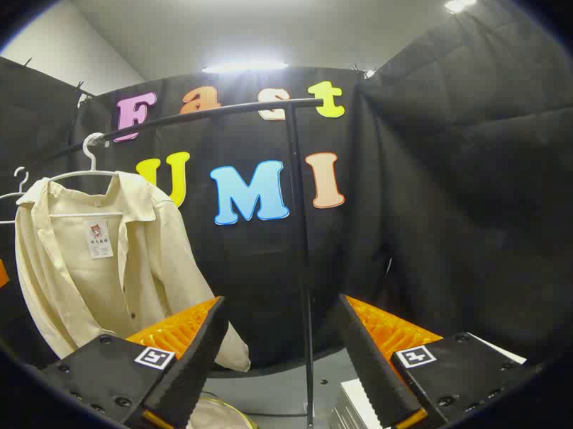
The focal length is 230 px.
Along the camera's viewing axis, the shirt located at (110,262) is 35.5 centimeters out.
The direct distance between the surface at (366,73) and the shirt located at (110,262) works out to 146.1 centimeters.
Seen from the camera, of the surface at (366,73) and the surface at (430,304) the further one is the surface at (366,73).
